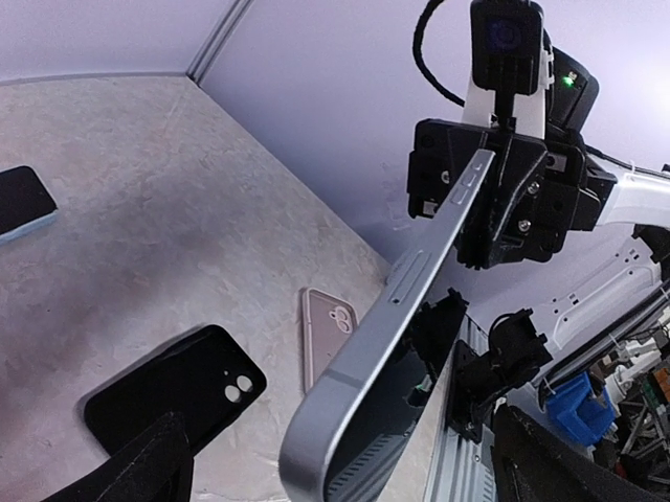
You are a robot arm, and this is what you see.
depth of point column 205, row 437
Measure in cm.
24.2 centimetres.
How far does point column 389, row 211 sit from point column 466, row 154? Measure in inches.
About 20.5 inches apart.
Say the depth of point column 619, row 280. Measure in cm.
Looks like 39.7 centimetres.
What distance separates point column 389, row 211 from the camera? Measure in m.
Looks like 0.694 metres.
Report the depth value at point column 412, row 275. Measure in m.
The camera is 0.074 metres from point column 412, row 275.
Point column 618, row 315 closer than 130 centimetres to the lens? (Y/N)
Y
